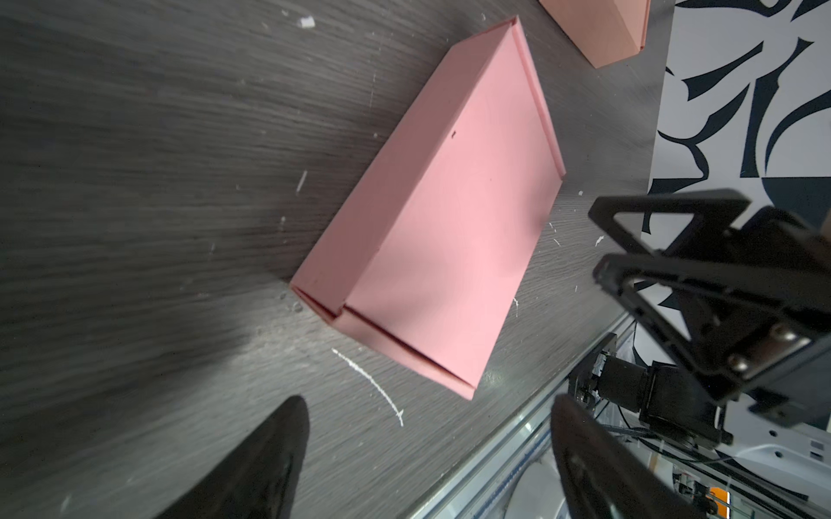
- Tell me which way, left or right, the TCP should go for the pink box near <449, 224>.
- right
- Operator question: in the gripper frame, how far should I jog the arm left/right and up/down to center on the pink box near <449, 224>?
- right 0.5in; up 1.5in
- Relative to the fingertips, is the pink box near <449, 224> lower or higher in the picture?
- higher
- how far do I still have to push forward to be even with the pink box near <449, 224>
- roughly 2.2in
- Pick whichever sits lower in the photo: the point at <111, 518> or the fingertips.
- the point at <111, 518>
